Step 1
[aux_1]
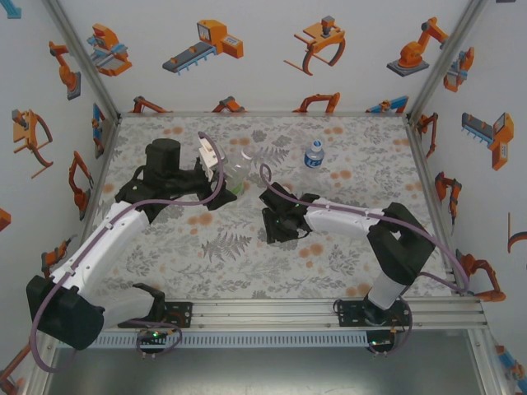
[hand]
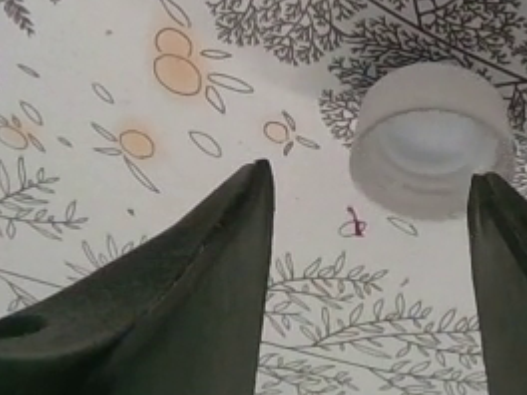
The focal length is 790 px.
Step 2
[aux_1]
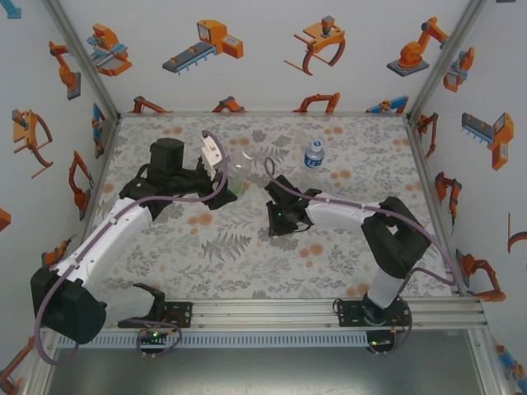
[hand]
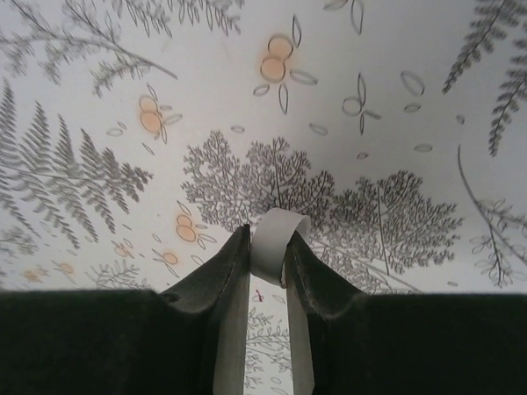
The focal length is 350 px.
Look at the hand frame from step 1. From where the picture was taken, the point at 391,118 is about 15.2 centimetres away.
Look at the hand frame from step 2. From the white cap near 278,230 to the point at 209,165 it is 4.4 centimetres.
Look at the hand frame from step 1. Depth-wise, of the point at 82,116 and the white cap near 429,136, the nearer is the white cap near 429,136.
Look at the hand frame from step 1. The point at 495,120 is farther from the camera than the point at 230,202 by 2.2 centimetres.
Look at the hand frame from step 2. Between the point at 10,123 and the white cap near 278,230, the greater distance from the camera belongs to the point at 10,123.
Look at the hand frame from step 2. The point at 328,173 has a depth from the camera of 13.8 centimetres.
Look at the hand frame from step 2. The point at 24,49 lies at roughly 15.4 centimetres from the camera.
